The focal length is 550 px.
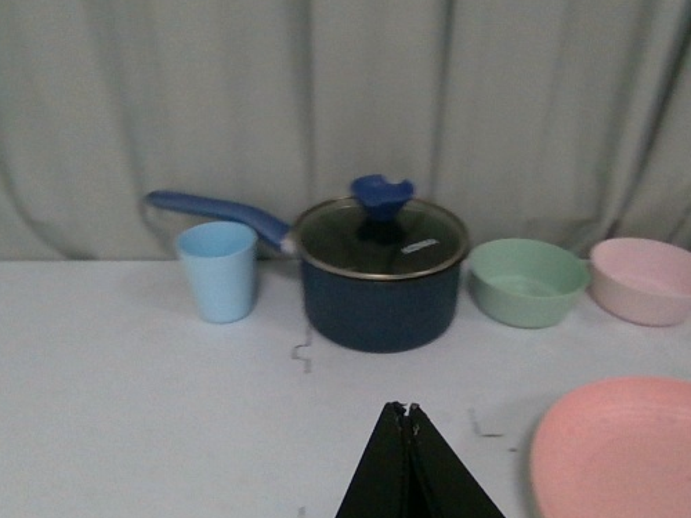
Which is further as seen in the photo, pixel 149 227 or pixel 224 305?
pixel 149 227

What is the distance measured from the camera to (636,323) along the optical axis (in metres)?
0.562

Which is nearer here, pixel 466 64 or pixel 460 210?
pixel 466 64

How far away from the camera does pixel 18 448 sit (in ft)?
1.373

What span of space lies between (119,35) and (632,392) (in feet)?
1.769

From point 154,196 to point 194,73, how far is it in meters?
0.141

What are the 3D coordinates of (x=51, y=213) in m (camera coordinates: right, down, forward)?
(-0.328, -0.051, 0.614)

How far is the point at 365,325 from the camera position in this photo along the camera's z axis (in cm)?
50.0

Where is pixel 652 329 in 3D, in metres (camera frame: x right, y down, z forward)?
(0.311, 0.071, 0.553)

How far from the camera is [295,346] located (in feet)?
1.733

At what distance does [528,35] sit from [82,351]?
0.507 m

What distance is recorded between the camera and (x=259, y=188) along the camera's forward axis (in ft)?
1.946

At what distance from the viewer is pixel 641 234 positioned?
0.637 m

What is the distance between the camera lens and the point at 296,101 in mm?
546

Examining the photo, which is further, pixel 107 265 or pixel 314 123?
pixel 107 265

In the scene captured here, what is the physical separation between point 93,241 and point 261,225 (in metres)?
0.220

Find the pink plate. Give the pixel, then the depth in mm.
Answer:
(673, 492), 370 mm

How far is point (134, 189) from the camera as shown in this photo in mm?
592
